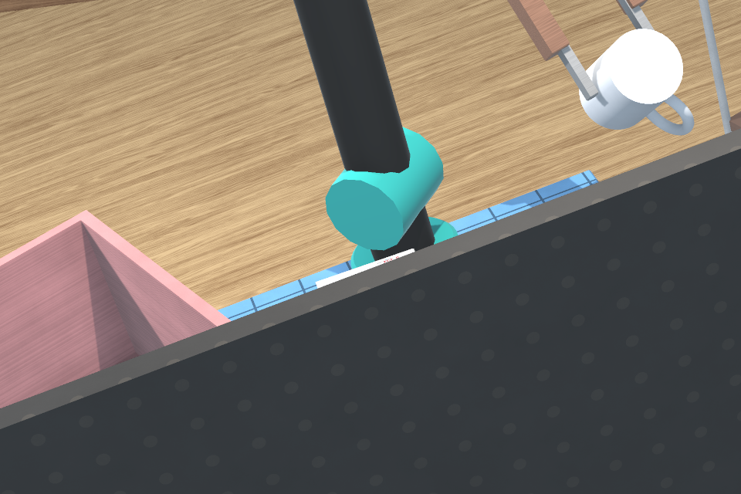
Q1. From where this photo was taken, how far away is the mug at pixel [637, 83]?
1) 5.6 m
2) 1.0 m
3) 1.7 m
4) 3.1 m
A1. 3) 1.7 m

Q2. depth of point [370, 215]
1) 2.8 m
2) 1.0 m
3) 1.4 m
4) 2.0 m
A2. 4) 2.0 m

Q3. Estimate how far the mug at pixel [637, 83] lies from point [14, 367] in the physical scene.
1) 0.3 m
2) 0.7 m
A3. 2) 0.7 m

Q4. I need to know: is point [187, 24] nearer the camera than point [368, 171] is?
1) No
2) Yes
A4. 1) No

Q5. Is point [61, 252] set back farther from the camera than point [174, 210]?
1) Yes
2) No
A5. 2) No

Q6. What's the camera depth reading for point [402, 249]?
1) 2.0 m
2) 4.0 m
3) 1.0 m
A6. 1) 2.0 m

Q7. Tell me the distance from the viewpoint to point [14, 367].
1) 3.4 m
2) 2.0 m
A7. 2) 2.0 m

